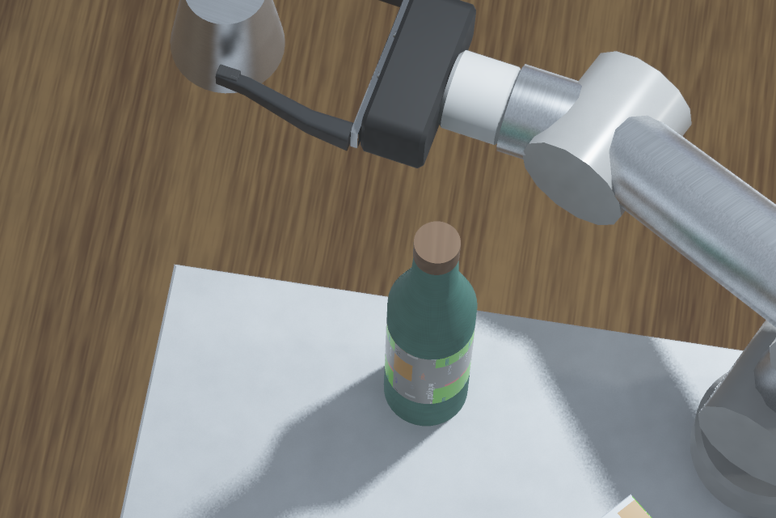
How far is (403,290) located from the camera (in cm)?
182.8

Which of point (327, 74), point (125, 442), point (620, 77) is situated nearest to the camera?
point (620, 77)

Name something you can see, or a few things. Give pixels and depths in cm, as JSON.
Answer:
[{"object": "bottle", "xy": [430, 331], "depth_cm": 183.2}]

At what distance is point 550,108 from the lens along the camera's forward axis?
6.227ft

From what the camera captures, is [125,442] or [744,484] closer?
[744,484]

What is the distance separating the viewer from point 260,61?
1958 millimetres

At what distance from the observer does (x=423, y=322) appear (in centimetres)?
182.8

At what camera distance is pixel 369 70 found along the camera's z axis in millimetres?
3111

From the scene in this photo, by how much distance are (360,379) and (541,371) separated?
130 millimetres

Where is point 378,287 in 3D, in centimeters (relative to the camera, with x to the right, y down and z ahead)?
(-1.0, 3.1, 299.3)

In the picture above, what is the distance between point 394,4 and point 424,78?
82 mm

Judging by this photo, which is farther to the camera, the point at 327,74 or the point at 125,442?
the point at 327,74

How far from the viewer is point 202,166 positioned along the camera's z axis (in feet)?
10.020

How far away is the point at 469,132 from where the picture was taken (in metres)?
1.923

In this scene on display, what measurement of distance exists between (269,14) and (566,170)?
0.769 ft

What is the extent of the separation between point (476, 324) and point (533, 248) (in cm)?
102.2

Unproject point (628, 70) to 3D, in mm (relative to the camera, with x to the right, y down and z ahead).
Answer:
(164, -128, 1902)

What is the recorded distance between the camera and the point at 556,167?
190.3 centimetres
